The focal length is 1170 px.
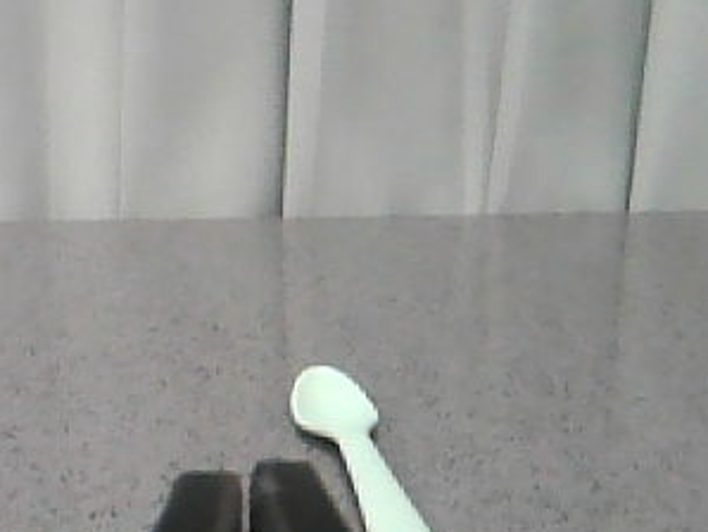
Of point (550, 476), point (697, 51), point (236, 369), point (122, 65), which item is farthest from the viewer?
point (697, 51)

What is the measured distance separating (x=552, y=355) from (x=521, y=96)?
258 mm

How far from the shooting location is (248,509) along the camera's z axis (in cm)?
11.1

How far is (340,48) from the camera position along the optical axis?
0.731 m

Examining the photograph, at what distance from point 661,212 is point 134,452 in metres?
0.467

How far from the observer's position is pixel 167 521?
10.2cm

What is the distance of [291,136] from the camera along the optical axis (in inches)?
29.42

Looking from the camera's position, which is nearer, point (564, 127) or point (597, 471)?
point (597, 471)

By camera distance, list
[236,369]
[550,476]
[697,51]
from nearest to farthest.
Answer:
[550,476]
[236,369]
[697,51]

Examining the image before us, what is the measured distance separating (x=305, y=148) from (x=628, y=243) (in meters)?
0.205

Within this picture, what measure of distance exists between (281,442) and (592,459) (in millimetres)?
116

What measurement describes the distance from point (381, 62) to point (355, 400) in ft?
1.098

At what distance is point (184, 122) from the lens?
2.420 feet

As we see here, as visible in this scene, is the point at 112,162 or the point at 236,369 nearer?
the point at 236,369

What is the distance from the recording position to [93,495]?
1.336 feet

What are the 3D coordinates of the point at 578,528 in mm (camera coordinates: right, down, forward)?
(74, 87, 403)

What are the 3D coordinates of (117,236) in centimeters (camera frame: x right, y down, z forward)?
(-14.3, -1.8, 70.3)

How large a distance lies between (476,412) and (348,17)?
0.325 metres

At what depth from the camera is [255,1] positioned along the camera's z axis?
0.725 m

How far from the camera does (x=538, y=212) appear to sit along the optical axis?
0.789 metres

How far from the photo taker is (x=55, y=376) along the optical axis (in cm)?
50.2

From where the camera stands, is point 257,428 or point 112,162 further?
point 112,162

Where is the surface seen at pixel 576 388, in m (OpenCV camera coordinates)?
(0.094, 0.052, 0.516)
